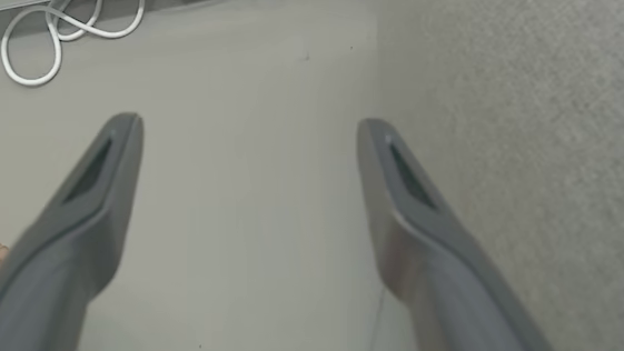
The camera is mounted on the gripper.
Query: At what distance from the camera does point [1, 330] appear? A rough figure will do.
Result: 6 centimetres.
Query: What's the camera's distance to point [456, 302]? A rough figure will do.
Result: 7 centimetres.
Query: What's the as-the-crow-flies distance from point [1, 330] to point [456, 302]? A rough figure will do.
Result: 6 centimetres.
Query: how far away is point [211, 126] from the camera in this shot
A rough figure will do.
Result: 57 centimetres.
